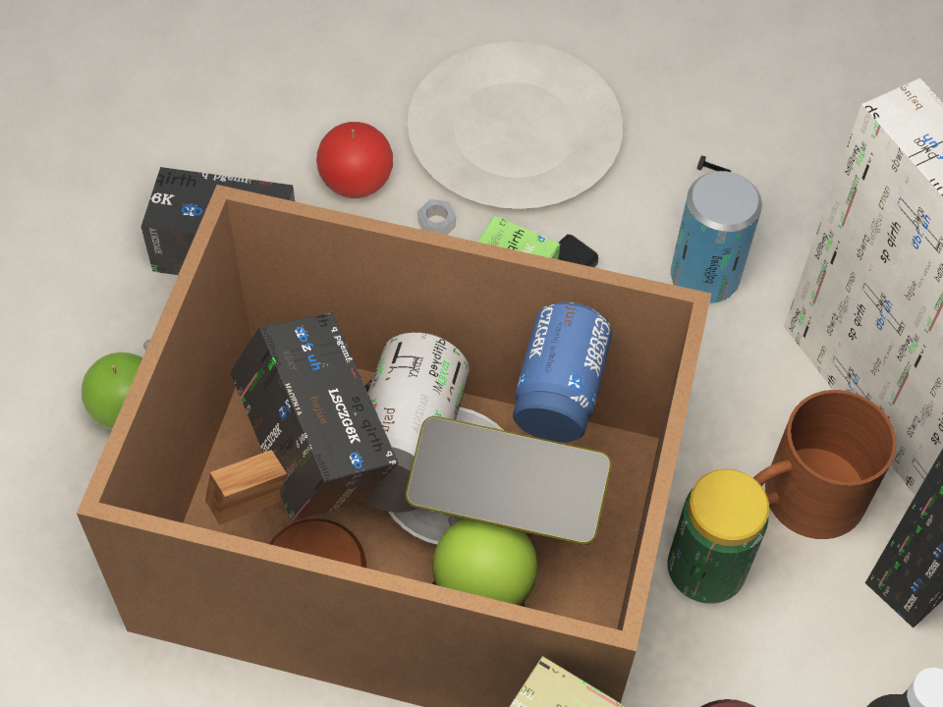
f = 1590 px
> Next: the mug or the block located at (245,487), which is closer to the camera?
The block
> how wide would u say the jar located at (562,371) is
59 millimetres
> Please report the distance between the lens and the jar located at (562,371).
1193 millimetres
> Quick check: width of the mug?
87 millimetres
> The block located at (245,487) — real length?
63 millimetres
